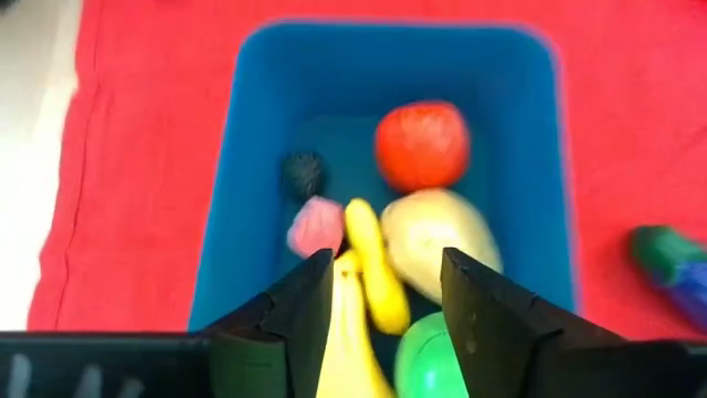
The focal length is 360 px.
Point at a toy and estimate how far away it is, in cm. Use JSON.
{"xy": [423, 138], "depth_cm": 15.7}
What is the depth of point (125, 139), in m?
0.211
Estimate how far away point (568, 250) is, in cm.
12.0
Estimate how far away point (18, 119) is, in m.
0.222
